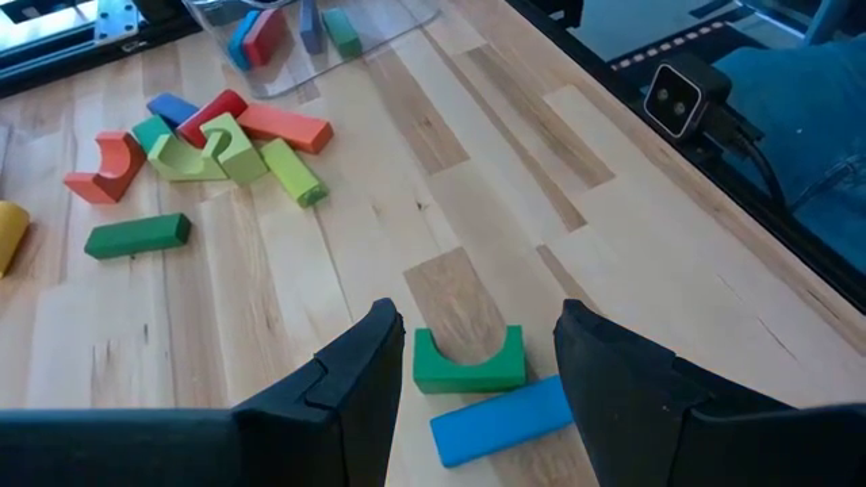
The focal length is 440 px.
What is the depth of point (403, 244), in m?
0.321
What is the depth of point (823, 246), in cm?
27.7
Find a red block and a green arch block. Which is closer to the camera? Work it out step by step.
Red block: pixel (226, 103), depth ≈ 39.9 cm
Green arch block: pixel (440, 376), depth ≈ 23.4 cm
Comparison: 23.4 < 39.9
Closer to the camera: green arch block
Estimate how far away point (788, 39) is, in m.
1.588
